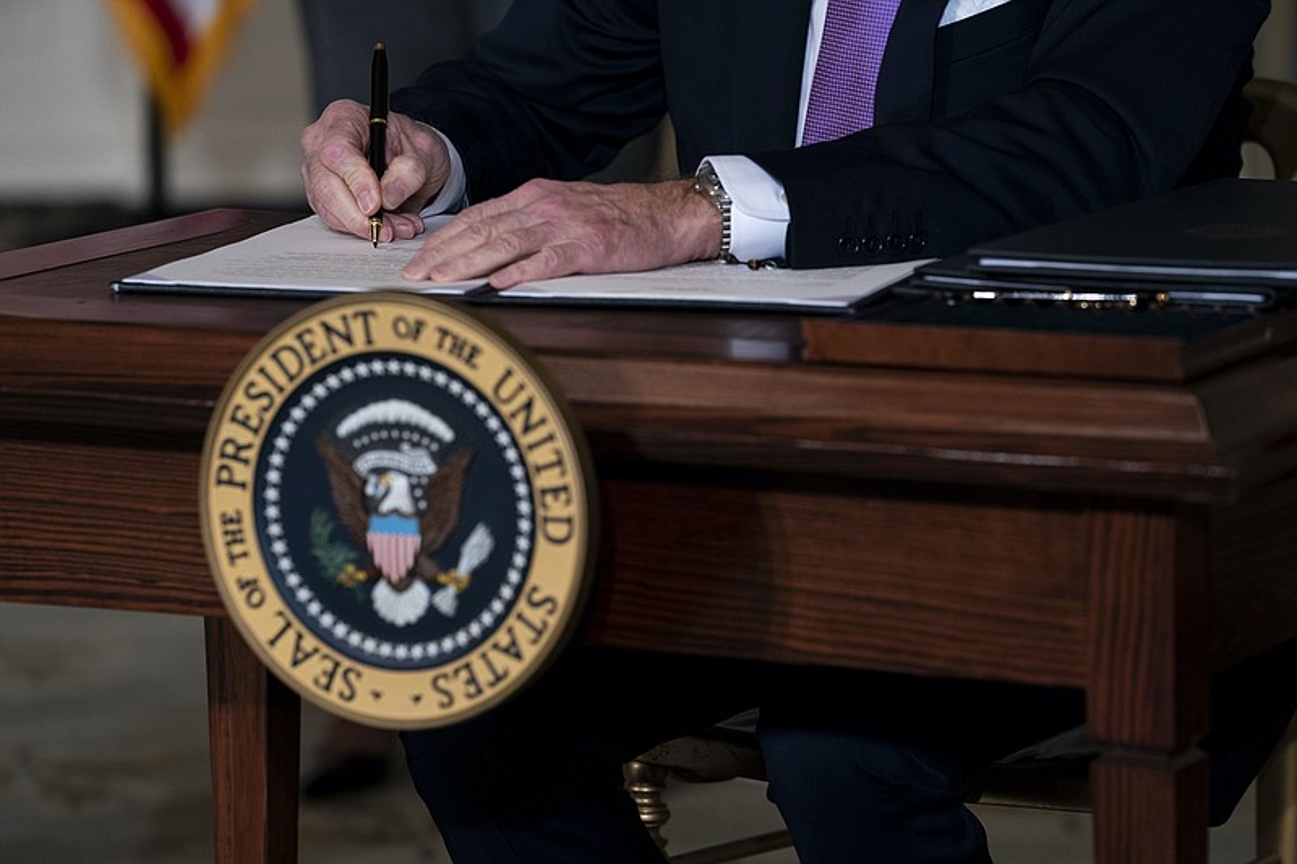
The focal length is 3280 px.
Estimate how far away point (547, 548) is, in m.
1.78
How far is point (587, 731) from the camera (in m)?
2.33
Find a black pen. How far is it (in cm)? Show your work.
Pixel: (378, 128)
Edges: (376, 247), (380, 42)
Size in pixels = √((380 − 376)² + (247 − 42)²) = 205 px
True size ≈ 14.6 cm
Depth = focal length × true size ÷ size in pixels = 3280 × 14.6 ÷ 205 = 233.6 cm
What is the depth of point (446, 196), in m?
2.48
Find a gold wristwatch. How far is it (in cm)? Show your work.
Pixel: (719, 201)
Edges: (704, 161), (730, 256)
Size in pixels = √((730 − 704)² + (256 − 161)²) = 98 px
True size ≈ 6.5 cm
Depth = focal length × true size ÷ size in pixels = 3280 × 6.5 ÷ 98 = 217.6 cm
